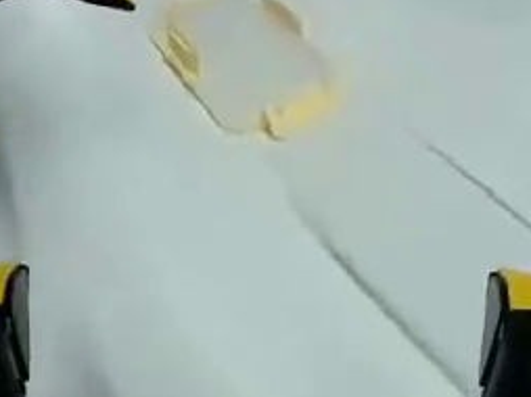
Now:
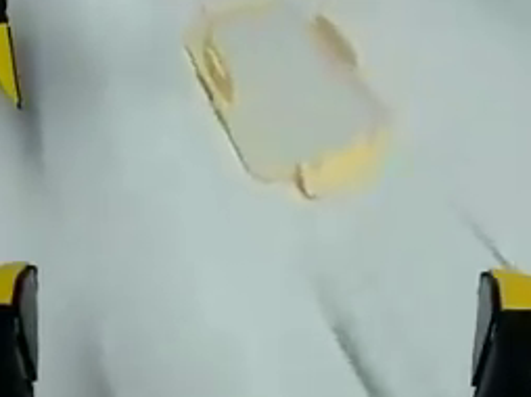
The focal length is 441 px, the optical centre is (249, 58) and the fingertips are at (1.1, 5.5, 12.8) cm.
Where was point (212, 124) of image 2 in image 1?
[182, 94]
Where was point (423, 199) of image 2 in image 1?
[380, 129]
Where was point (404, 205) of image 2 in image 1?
[363, 136]
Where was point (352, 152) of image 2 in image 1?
[310, 100]
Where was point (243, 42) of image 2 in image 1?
[201, 26]
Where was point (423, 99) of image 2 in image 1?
[368, 52]
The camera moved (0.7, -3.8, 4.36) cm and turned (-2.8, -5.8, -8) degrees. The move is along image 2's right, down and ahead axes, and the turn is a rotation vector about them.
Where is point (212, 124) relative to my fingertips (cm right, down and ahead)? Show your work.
Match in image 1: (182, 94)
Lens distortion: small
With the camera's turn undone = (182, 94) rotated by (2.8, 5.8, 8) degrees = (224, 66)
Parallax in y = 66 - 124 = -58 px
Pixels from centre = 66 - 58 = 8 px
Depth = (focal length × move down - pixels from centre × move ahead) / parallax = (441 × (-3.8) - 8 × 4.36) / (-58) = (-1675.8 - 34.88) / (-58) = -1710.68 / (-58) = 29.5 cm
Right of the camera ≈ -2.6 cm
Down from the camera ≈ 4.5 cm
From the fingertips = (right, down, depth) - fingertips = (-2.6, 4.5, 29.5) - (1.1, 5.5, 12.8) = (-3.7, -1.0, 16.7) cm
Between the fingers? no
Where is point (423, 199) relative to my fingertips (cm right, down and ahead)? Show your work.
Match in image 1: (380, 129)
Lens distortion: too large to triangulate
Depth ≈ 25.0 cm
Right of the camera ≈ 10.8 cm
Down from the camera ≈ 8.8 cm
From the fingertips = (right, down, depth) - fingertips = (10.8, 8.8, 25.0) - (1.1, 5.5, 12.8) = (9.7, 3.3, 12.2) cm
Between the fingers? no
